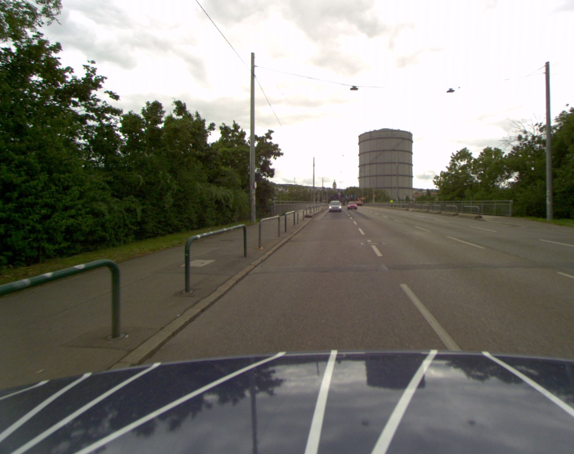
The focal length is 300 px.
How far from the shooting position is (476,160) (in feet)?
109

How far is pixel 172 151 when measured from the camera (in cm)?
1216

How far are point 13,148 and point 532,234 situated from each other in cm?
1830

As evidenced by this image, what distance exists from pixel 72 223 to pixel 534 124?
30.3 meters

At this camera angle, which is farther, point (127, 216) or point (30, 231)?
point (127, 216)

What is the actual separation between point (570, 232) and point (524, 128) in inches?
659

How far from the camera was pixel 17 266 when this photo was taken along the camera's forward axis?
748cm

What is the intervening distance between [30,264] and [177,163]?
5.79 metres

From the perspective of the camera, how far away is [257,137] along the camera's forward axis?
23761 mm

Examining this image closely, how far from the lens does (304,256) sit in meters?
9.00

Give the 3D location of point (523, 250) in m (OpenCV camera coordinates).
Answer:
(7.58, 0.79, 8.38)

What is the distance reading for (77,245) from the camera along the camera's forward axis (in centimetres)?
849

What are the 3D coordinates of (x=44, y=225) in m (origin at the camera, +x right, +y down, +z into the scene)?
(-5.53, -0.10, 8.00)

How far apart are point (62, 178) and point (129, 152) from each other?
355 cm

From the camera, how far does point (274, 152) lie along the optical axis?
25704mm

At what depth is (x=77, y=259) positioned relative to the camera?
9.05 m

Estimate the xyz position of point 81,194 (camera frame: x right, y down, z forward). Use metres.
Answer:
(-5.03, -0.86, 8.39)

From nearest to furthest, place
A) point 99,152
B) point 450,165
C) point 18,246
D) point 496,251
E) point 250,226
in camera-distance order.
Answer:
point 18,246 → point 496,251 → point 99,152 → point 250,226 → point 450,165

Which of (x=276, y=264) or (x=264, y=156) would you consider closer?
(x=276, y=264)

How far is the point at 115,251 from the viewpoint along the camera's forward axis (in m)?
9.95

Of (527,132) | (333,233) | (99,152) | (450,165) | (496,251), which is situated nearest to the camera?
(496,251)

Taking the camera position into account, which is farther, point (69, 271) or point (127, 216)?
point (127, 216)

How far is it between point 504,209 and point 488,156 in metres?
13.6
